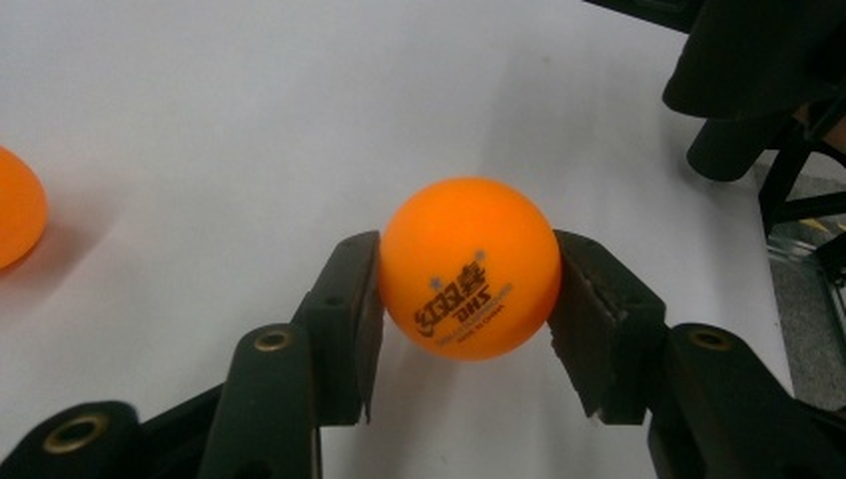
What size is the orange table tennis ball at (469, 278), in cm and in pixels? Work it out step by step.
True size ≈ 3.2 cm
Opposite edges: (469, 178), (469, 358)
Size in the image = 358 - 178 = 180 px
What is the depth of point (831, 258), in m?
1.128
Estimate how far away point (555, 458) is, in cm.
12.2
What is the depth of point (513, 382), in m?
0.132
